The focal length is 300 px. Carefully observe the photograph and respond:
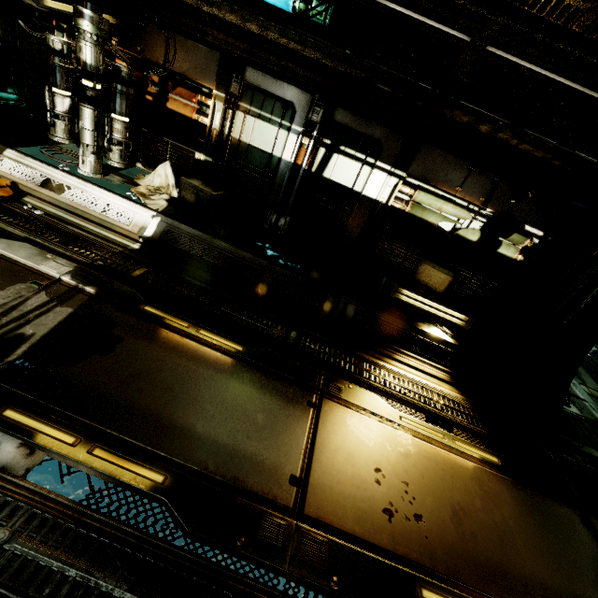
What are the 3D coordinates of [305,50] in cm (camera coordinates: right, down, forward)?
(9, -356, 429)

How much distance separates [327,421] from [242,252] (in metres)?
3.16

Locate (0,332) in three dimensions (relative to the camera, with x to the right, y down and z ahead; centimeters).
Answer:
(-293, 33, 293)

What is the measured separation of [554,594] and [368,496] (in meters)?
1.89

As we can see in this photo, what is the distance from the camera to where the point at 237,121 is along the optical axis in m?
6.00

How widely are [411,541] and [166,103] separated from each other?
804 cm

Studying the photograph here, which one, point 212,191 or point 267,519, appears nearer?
point 267,519

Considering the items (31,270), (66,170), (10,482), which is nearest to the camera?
(10,482)

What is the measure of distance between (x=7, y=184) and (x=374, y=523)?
708 centimetres

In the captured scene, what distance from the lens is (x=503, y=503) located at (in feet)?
11.2

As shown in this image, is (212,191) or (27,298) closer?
(27,298)

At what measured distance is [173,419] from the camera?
284cm

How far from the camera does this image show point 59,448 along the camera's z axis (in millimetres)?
2291

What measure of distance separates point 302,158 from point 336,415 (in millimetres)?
4787

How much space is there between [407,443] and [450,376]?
2.02m

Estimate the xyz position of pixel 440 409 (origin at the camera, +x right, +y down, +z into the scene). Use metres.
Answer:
(2.04, 1.59, 4.30)

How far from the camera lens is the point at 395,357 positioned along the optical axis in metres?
5.06

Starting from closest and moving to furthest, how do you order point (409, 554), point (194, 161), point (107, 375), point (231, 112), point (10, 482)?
point (10, 482)
point (409, 554)
point (107, 375)
point (231, 112)
point (194, 161)

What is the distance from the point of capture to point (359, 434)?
11.4ft

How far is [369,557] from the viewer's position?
2.44 m

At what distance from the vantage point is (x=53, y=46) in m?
4.64

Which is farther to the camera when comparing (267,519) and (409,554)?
(409,554)

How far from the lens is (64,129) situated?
5250mm
